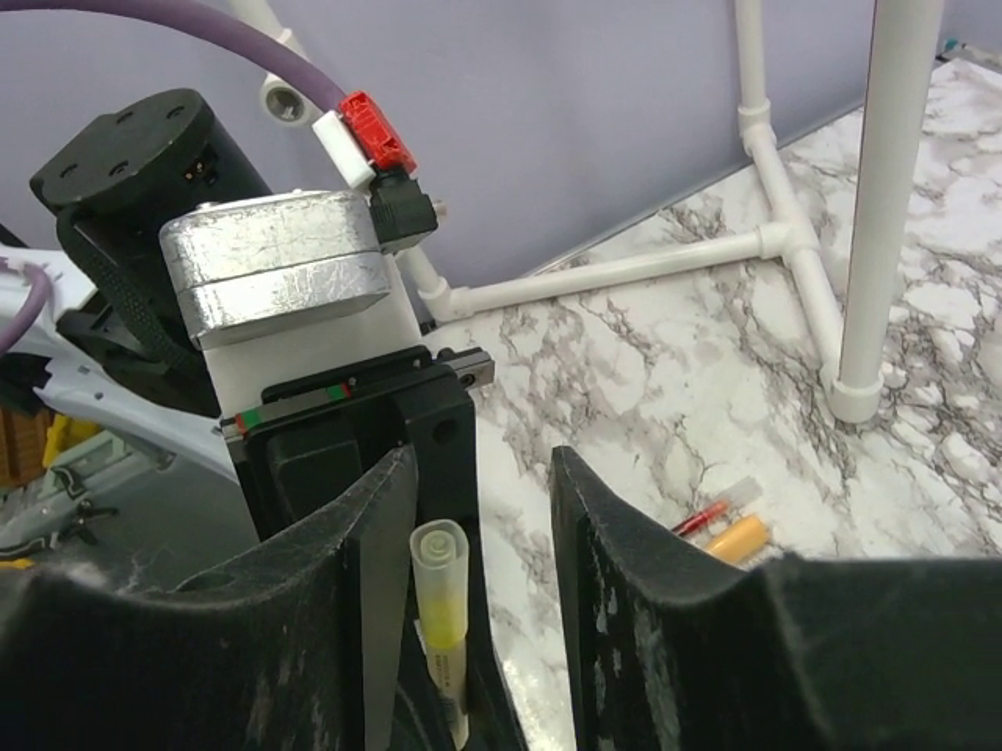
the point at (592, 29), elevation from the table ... 7.7 in
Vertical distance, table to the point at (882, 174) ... 9.2 in
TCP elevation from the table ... 13.3 in
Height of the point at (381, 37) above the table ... 10.8 in
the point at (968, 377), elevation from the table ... 0.0 in
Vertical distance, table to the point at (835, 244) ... 0.0 in
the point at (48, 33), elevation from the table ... 15.1 in
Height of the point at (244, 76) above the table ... 11.7 in
